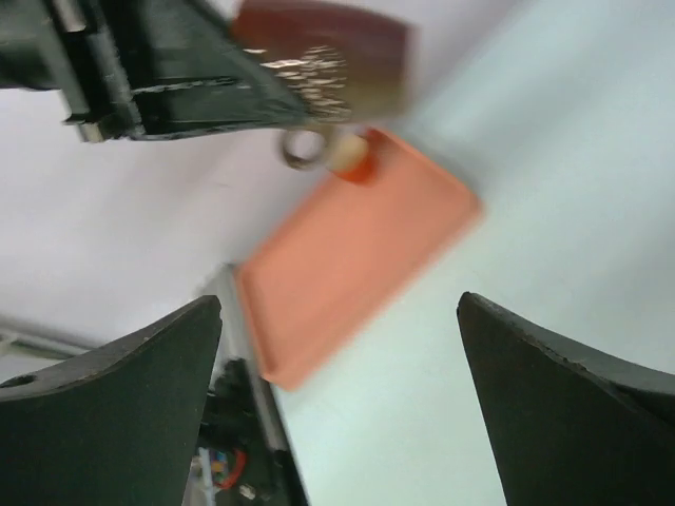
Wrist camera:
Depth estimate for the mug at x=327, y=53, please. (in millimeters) Around 199 mm
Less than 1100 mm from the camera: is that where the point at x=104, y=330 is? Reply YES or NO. YES
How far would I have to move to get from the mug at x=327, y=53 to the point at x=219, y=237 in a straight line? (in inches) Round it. Around 23 in
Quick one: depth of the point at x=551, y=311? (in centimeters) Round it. Around 38 cm
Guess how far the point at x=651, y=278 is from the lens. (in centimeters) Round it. Around 34 cm
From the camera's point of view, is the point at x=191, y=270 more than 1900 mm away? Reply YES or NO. NO
